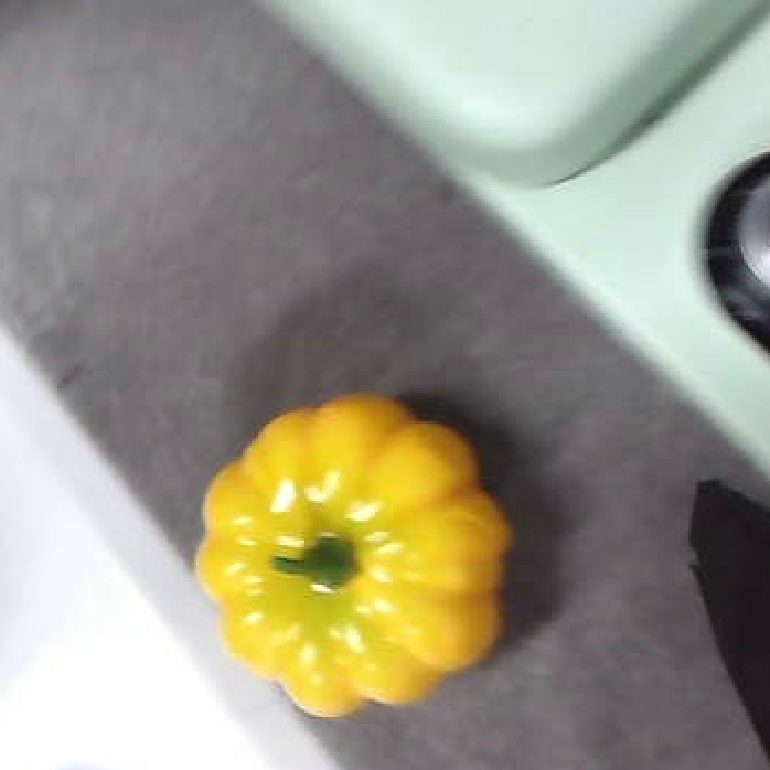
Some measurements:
Q: What horizontal-and-vertical displacement aligns the gripper with the pumpkin located at <354, 554>?
(1) right: 7 mm, down: 83 mm (2) right: 7 mm, up: 83 mm
A: 1
Q: What's the approach distance from the fingertips to the pumpkin located at <354, 554>?
(1) 221 mm (2) 104 mm (3) 1005 mm (4) 471 mm
A: 2
